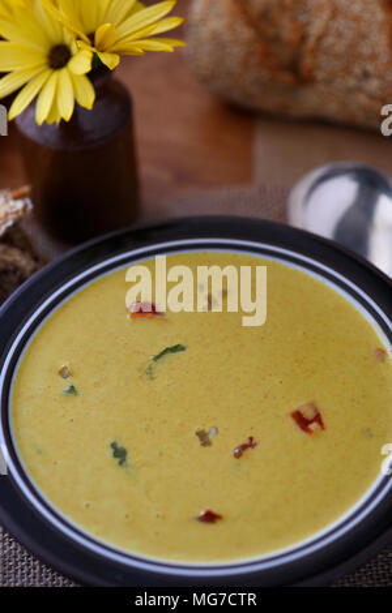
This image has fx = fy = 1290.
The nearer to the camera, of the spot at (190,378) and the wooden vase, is the spot at (190,378).
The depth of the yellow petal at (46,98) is 0.583m.
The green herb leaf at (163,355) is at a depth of 0.561m.
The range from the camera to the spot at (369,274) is 0.581m.
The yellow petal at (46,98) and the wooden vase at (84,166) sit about 0.067m from each other.
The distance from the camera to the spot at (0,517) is 0.510m.
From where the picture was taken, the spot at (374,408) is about 0.543m away.
